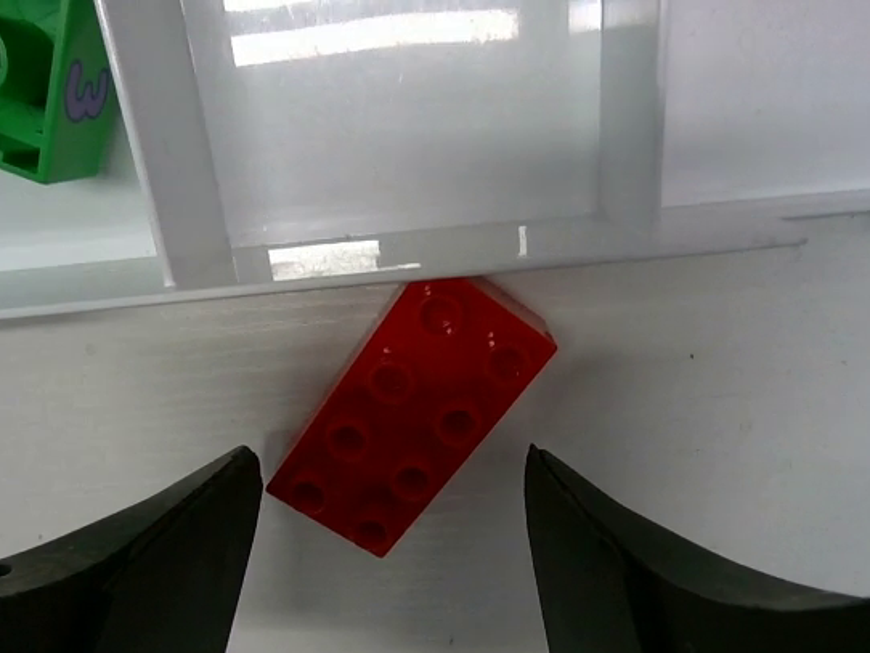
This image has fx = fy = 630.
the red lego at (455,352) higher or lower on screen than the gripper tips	higher
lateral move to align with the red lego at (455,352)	14 millimetres to the right
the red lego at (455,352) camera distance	124 millimetres
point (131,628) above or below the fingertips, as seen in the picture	below
